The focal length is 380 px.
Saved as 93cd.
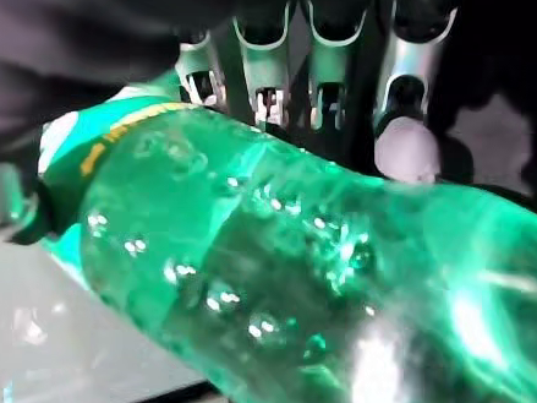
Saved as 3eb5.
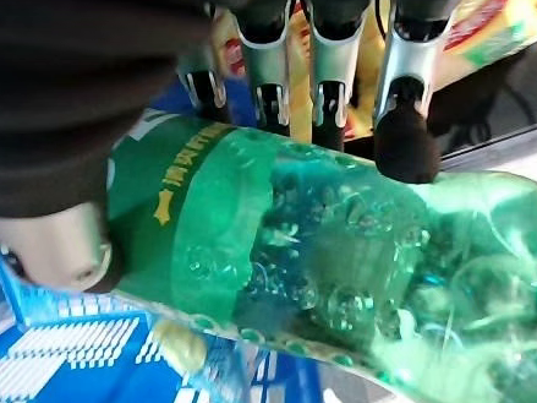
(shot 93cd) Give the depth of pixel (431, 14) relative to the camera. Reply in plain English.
From the lens, pixel (431, 14) is about 3.5 inches away.
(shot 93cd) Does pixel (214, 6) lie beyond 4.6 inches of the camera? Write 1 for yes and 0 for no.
0
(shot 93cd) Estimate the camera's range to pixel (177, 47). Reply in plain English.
Pixel (177, 47) has a depth from the camera of 2.6 inches.
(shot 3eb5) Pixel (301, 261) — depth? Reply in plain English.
The distance between the lens and pixel (301, 261) is 3.9 inches.
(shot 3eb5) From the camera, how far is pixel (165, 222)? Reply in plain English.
The depth of pixel (165, 222) is 4.1 inches.
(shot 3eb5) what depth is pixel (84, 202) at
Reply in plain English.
The range from the camera to pixel (84, 202) is 2.8 inches.
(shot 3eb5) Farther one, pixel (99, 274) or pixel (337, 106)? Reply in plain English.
Of pixel (99, 274) and pixel (337, 106), the one with the larger depth is pixel (337, 106).
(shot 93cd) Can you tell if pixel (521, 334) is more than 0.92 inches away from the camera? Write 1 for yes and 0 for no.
1
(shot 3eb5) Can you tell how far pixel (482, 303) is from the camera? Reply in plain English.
Judging by eye, pixel (482, 303) is 3.5 inches from the camera.
